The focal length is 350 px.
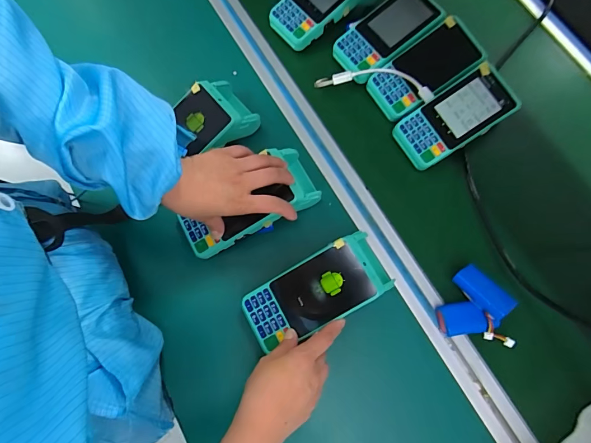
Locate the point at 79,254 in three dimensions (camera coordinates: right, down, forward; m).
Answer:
(-0.205, 0.031, 0.328)

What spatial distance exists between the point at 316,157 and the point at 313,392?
0.292 meters

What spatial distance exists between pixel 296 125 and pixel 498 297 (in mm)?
337

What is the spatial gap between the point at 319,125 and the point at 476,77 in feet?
0.698

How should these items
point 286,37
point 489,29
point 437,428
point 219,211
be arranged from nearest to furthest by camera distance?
1. point 219,211
2. point 437,428
3. point 286,37
4. point 489,29

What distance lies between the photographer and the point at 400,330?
0.432 metres

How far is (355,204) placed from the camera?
0.461 meters

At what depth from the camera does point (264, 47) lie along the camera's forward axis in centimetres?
52.4

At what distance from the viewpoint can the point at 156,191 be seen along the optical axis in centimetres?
29.3

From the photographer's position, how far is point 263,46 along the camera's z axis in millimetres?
525

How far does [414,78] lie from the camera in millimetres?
477

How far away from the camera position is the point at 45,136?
25.8 centimetres

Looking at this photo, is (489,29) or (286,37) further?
(489,29)

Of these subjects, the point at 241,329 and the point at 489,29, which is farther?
the point at 489,29

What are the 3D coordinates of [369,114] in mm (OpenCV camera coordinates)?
(106, -153, 497)

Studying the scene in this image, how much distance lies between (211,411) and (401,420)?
0.726 feet

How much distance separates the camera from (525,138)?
0.519 m

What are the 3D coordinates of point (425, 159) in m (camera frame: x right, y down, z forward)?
(0.173, -0.083, 0.462)

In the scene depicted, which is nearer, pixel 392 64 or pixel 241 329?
pixel 241 329

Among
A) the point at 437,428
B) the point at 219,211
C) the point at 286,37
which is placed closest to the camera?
the point at 219,211

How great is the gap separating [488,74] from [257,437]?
1.611ft

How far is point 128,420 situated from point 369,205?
1.177 ft

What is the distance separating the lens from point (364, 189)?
0.470 metres
